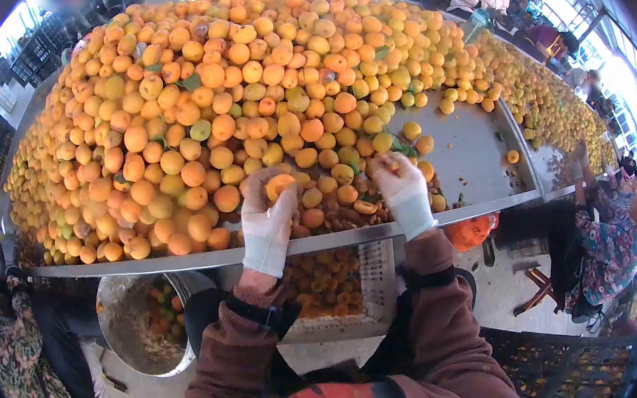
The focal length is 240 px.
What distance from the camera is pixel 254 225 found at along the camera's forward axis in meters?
0.283

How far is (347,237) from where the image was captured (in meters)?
0.416

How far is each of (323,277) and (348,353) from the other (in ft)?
1.008

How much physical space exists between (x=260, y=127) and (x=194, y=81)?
161mm

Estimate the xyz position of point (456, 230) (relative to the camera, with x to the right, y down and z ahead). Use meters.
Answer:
(0.540, 0.118, 0.809)

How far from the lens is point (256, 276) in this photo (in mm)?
275

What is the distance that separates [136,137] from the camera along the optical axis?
321mm

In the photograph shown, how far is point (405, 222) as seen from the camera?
0.306 meters

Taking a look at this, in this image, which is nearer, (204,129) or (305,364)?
(204,129)

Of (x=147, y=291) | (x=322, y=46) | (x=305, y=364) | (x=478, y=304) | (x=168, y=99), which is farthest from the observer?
(x=478, y=304)

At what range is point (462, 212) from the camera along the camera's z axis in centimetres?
45.6

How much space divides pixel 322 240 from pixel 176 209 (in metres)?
0.282

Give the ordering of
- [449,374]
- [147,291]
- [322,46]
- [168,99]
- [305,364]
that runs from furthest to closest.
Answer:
[305,364]
[147,291]
[322,46]
[168,99]
[449,374]

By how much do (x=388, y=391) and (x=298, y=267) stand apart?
58.8 centimetres

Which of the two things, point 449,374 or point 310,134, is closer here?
point 449,374

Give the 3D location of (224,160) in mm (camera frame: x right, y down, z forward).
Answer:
(-170, -70, 403)

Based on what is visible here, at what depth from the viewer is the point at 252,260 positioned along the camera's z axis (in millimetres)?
278

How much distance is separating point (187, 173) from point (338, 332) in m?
0.511

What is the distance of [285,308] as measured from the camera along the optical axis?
1.076 feet

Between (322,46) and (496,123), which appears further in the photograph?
(496,123)

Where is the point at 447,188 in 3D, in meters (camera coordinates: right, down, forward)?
(0.317, -0.029, 0.526)

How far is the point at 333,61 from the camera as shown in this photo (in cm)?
43.6

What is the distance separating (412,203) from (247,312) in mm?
258
